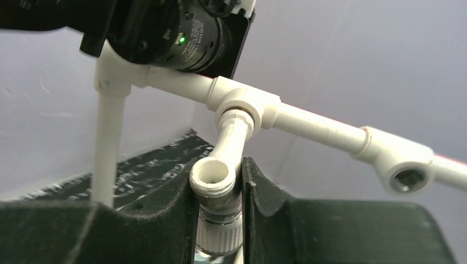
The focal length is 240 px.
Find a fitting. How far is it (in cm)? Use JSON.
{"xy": [399, 158], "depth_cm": 19.6}
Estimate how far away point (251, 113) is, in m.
0.184
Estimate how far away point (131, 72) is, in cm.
20.8
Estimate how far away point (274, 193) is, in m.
0.088
